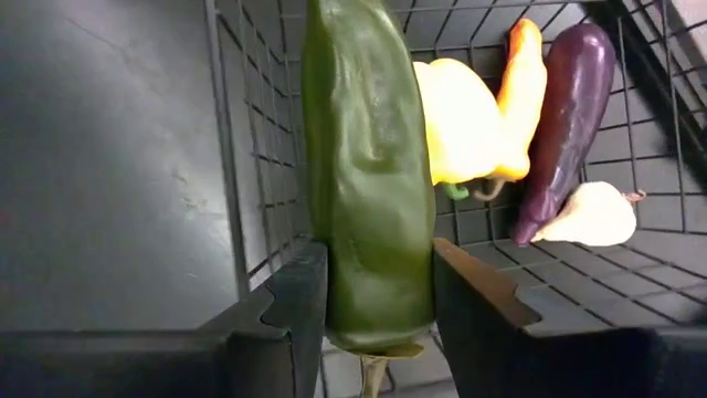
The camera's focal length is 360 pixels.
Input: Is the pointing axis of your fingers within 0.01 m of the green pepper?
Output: No
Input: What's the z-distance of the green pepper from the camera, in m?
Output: 0.100 m
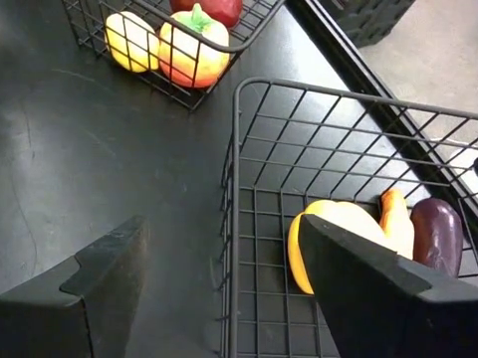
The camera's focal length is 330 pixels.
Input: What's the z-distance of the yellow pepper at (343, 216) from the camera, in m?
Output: 0.271 m
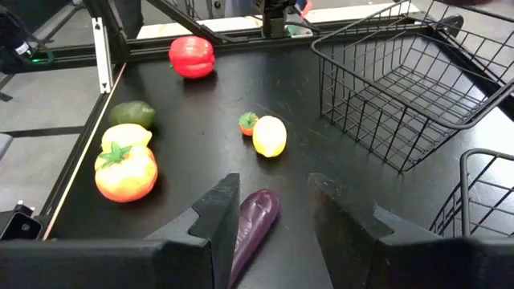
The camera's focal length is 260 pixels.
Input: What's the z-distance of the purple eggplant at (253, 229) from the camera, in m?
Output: 0.288 m
